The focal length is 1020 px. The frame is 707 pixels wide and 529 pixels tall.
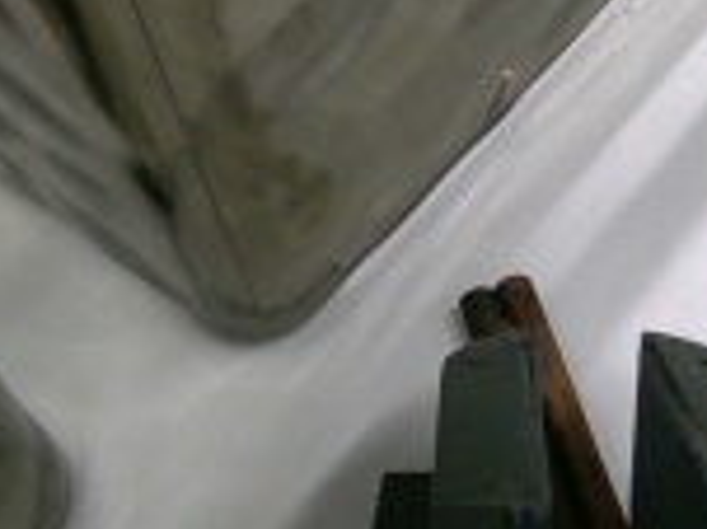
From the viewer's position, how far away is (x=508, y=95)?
0.139 meters

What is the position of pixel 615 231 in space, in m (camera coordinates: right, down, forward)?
(0.034, -0.004, 0.130)

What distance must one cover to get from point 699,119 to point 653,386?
0.062 meters

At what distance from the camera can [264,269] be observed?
116 mm

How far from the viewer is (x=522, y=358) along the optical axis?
9.5 cm

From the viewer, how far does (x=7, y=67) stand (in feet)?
0.350

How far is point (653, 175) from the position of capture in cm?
13.4

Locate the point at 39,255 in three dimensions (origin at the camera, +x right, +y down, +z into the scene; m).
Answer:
(-0.040, -0.001, 0.138)

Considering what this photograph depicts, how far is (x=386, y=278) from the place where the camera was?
0.131 metres

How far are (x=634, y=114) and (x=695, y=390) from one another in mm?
64

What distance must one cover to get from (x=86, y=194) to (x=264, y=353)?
2.7cm

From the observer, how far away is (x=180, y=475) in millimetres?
120

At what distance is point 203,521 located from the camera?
117 millimetres

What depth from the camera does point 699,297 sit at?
12.4 centimetres

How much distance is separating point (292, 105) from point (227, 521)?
0.047 meters

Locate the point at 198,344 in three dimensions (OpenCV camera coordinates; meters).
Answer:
(-0.019, 0.010, 0.129)

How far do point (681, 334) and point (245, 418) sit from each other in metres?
0.054
